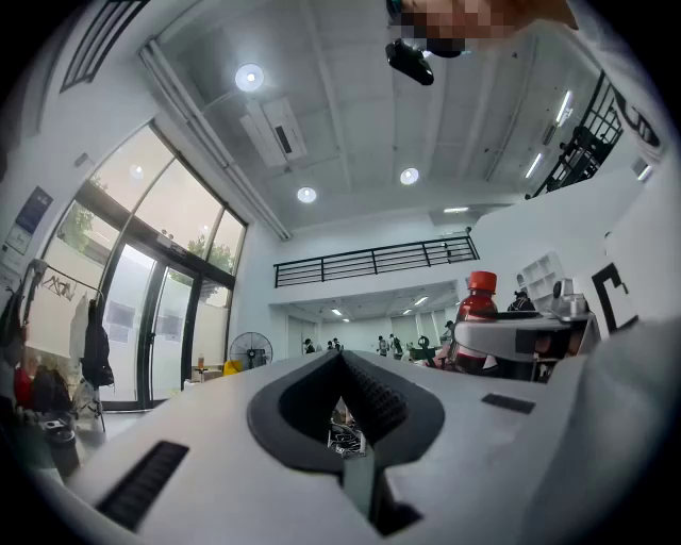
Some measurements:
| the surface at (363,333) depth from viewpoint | 715 centimetres |
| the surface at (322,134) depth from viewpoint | 348 centimetres |
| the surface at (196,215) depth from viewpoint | 260 centimetres |
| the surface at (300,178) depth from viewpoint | 453 centimetres |
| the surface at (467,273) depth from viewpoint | 386 centimetres |
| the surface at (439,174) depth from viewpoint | 465 centimetres |
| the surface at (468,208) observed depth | 496 centimetres |
